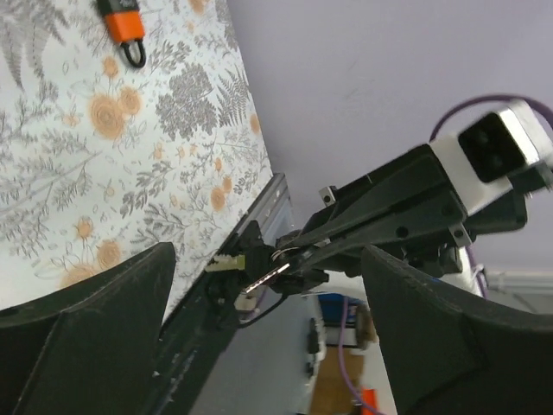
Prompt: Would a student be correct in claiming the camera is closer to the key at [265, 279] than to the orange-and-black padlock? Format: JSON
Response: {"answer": "yes"}

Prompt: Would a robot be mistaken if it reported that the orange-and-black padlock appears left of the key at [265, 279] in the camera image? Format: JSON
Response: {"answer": "no"}

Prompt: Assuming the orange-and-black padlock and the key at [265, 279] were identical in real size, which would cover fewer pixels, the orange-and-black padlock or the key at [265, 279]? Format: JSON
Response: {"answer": "the orange-and-black padlock"}

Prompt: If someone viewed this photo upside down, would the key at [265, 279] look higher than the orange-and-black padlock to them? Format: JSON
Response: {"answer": "yes"}

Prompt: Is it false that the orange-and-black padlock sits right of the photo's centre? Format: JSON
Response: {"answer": "yes"}

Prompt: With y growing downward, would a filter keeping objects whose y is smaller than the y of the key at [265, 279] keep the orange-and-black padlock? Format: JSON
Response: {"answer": "yes"}

